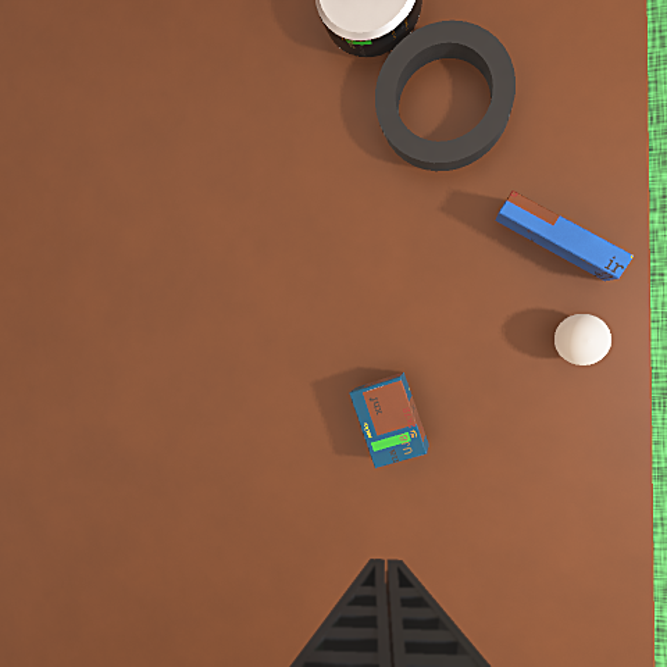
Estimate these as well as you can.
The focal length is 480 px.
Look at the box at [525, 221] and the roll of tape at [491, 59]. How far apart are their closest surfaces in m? 0.042 m
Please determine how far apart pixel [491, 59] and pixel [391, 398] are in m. 0.277 m
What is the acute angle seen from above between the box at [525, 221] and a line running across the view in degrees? 31°
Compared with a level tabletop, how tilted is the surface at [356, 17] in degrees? 0°
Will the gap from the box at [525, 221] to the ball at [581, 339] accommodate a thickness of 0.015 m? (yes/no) yes
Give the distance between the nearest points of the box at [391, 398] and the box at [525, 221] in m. 0.149 m
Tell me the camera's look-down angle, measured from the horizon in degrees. 75°
